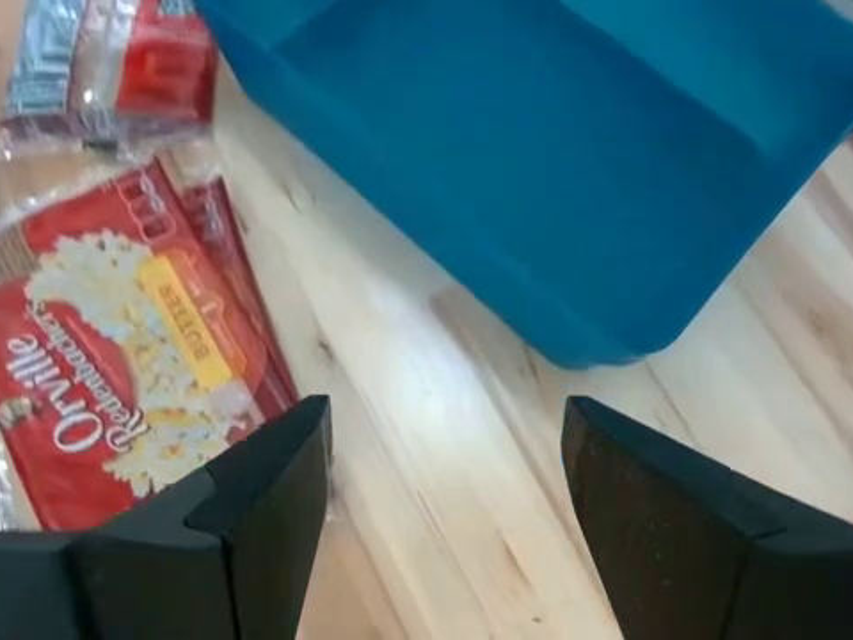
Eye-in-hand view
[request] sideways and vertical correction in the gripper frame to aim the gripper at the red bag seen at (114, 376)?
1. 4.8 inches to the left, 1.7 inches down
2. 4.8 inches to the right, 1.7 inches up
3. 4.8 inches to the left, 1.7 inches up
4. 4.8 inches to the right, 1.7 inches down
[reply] 1. 4.8 inches to the left, 1.7 inches down
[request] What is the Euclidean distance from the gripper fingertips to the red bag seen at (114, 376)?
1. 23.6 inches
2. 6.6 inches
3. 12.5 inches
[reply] 2. 6.6 inches
